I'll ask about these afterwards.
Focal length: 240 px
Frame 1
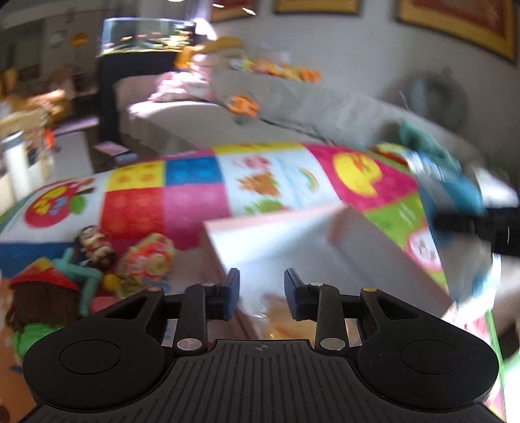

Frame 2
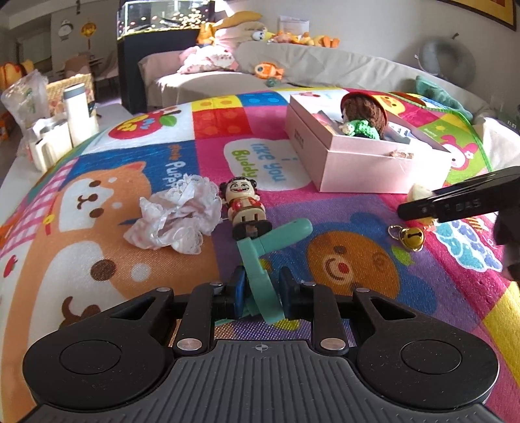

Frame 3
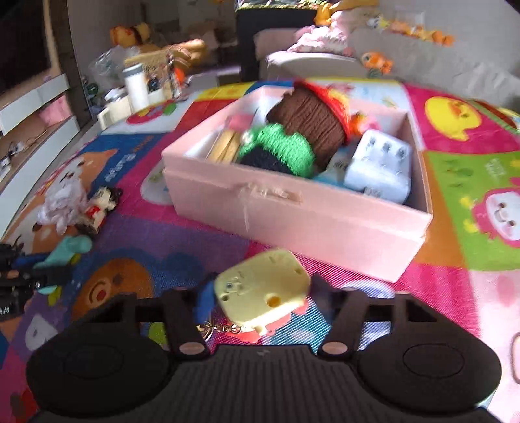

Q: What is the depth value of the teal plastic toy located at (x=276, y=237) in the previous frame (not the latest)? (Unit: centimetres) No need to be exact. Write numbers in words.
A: Sixteen centimetres
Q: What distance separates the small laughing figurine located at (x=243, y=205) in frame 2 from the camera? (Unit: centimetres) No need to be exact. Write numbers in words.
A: Nineteen centimetres
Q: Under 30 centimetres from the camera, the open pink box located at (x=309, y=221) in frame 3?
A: Yes
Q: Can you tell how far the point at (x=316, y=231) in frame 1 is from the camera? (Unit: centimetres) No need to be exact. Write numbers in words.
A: Thirty centimetres
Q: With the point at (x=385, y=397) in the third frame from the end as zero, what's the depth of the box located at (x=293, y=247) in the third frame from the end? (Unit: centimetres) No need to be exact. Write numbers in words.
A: Twenty-six centimetres
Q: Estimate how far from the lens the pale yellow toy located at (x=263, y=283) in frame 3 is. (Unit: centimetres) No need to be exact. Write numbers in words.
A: Twelve centimetres
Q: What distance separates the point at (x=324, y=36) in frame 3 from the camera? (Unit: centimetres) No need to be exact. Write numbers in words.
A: One hundred thirty-eight centimetres
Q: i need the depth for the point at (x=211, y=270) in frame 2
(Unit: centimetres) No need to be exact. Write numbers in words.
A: Seventeen centimetres
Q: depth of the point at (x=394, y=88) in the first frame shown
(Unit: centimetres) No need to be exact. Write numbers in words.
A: Ninety-seven centimetres
